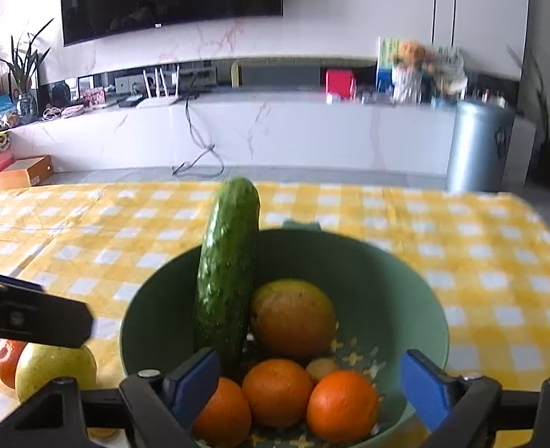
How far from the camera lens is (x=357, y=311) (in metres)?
0.295

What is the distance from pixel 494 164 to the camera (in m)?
1.371

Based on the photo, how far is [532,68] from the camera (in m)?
1.563

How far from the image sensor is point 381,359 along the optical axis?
0.272 meters

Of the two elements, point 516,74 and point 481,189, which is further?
point 516,74

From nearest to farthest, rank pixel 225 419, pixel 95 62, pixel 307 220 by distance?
pixel 225 419 < pixel 307 220 < pixel 95 62

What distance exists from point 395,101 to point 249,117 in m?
0.657

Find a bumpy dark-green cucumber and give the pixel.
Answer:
[228, 271]

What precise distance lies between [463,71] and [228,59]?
113.6cm

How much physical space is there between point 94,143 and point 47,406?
6.687 feet

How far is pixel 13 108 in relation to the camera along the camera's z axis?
191.7 centimetres

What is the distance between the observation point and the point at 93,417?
81 millimetres

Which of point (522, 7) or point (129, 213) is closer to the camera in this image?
point (129, 213)

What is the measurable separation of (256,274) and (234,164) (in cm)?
154.4

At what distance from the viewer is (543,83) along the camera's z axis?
1.511 m

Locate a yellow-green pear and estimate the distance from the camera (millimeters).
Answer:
(54, 367), 218 millimeters

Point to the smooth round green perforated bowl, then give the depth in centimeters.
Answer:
(422, 306), 23.7 centimeters

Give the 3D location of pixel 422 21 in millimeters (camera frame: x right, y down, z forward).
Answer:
(665, -974, 1592)

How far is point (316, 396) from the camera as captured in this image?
21.4 cm

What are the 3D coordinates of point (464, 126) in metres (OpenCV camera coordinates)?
(0.731, -0.398, 1.384)
